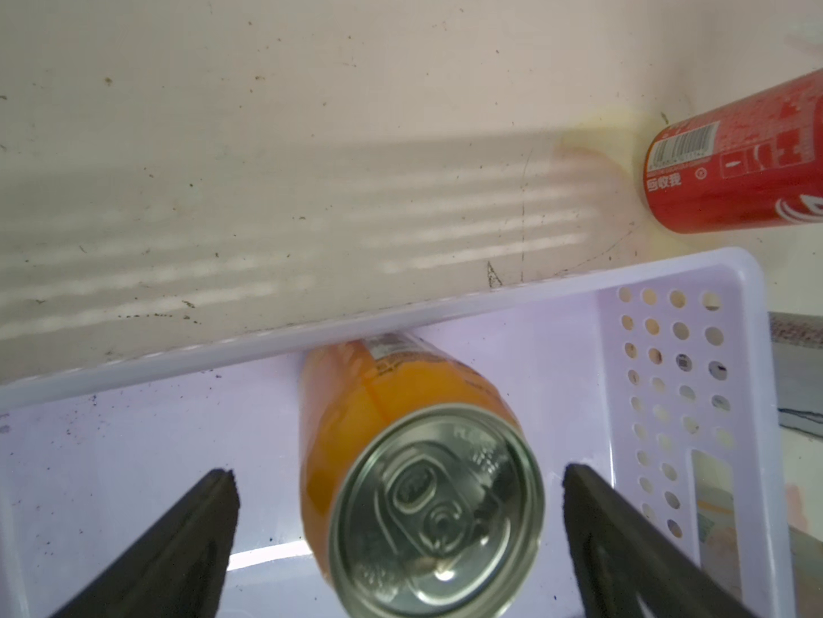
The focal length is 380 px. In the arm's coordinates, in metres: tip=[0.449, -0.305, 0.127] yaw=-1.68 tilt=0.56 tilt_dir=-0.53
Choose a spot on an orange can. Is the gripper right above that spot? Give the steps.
Orange can: at (422, 471)
Where the gripper would land: (399, 489)
Error right in the image ≈ 0.003 m
Error up in the image ≈ 0.006 m
Image right, in the arm's axes = (cos(yaw), sin(yaw)) = (cos(-1.68), sin(-1.68)) = (-0.109, -0.994)
Image up, in the arm's axes = (-sin(yaw), cos(yaw)) = (0.994, -0.109)
Move = error right × image right + error up × image up = 0.003 × (-0.109, -0.994) + 0.006 × (0.994, -0.109) = (0.006, -0.004) m
Target = tip + move = (0.449, -0.305) + (0.006, -0.004) = (0.455, -0.309) m
Distance to move = √(0.006² + (-0.004)²) = 0.007 m
Lined up (within 0.02 m)? 0.007 < 0.02, so yes
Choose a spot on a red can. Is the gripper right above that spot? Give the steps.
Red can: at (804, 141)
Where the gripper would land: (399, 489)
Error right in the image ≈ 0.181 m
Error up in the image ≈ 0.104 m
Image right, in the arm's axes = (cos(yaw), sin(yaw)) = (cos(-1.68), sin(-1.68)) = (-0.109, -0.994)
Image up, in the arm's axes = (-sin(yaw), cos(yaw)) = (0.994, -0.109)
Move = error right × image right + error up × image up = 0.181 × (-0.109, -0.994) + 0.104 × (0.994, -0.109) = (0.084, -0.191) m
Target = tip + move = (0.449, -0.305) + (0.084, -0.191) = (0.533, -0.496) m
Distance to move = √(0.084² + (-0.191)²) = 0.209 m
Lined up (within 0.02 m)? 0.209 ≥ 0.02, so no
